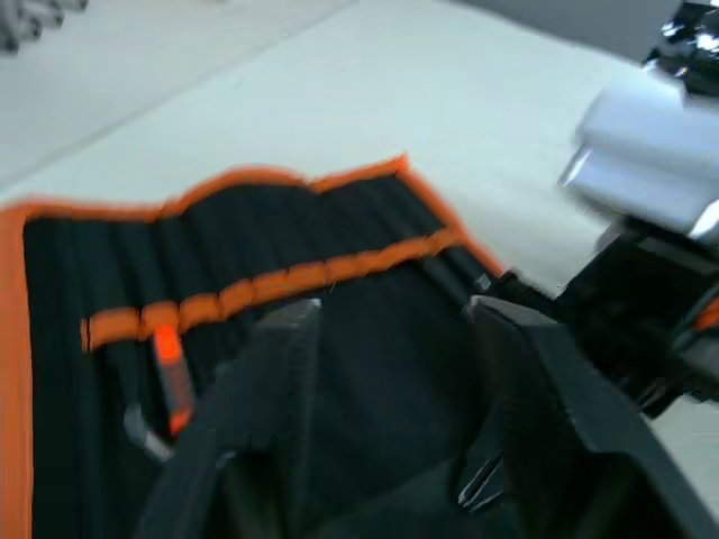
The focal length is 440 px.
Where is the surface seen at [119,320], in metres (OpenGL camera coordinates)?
(-0.088, -0.019, -0.161)

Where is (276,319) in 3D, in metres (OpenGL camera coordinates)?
(-0.016, -0.010, -0.083)

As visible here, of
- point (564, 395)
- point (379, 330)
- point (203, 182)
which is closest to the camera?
point (564, 395)

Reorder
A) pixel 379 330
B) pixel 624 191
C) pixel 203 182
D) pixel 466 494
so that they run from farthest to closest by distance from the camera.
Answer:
pixel 203 182
pixel 379 330
pixel 466 494
pixel 624 191

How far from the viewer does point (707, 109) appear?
0.092 m

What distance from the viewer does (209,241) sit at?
0.198 metres

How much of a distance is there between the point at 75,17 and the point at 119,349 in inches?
14.02

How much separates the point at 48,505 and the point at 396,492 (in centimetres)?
9.7

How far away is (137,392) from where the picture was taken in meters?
0.145

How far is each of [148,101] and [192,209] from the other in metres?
0.123

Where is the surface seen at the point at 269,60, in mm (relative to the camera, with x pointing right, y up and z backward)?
(-76, 175, -365)

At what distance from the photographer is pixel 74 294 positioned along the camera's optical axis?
16.6cm

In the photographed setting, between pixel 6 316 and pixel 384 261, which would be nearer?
pixel 6 316

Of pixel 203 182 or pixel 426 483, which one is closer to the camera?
pixel 426 483

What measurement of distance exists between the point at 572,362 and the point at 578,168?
0.194 ft

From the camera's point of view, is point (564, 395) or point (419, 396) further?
point (419, 396)

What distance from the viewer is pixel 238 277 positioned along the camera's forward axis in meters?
0.185

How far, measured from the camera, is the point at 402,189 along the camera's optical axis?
9.80 inches

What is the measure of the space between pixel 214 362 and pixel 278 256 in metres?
0.056

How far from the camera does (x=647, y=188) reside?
3.78 inches

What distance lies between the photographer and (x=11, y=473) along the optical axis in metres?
0.120

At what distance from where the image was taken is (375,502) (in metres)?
0.134

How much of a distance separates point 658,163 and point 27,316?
19.7 cm
